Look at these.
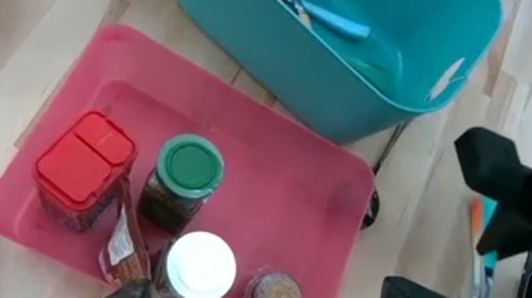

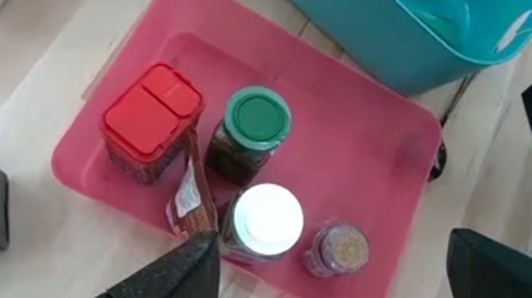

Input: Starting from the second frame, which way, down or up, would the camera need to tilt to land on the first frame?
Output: Up
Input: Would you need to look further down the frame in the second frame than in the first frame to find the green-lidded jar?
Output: No
